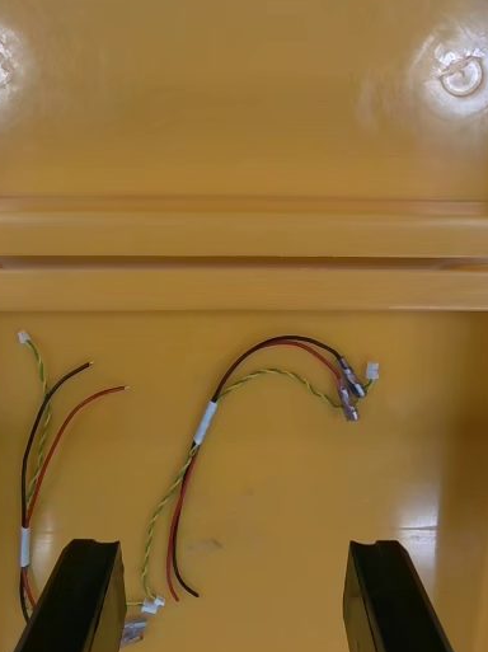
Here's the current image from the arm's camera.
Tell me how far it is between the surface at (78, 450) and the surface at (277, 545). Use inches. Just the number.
4.7
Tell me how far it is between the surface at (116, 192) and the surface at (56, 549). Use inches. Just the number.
7.6
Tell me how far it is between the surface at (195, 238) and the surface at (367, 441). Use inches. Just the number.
6.1
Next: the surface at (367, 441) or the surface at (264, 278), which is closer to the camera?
surface at (264, 278)
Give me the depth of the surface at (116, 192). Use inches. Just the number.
8.9
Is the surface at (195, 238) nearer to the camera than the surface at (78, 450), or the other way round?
surface at (195, 238)
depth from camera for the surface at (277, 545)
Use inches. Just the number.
11.0
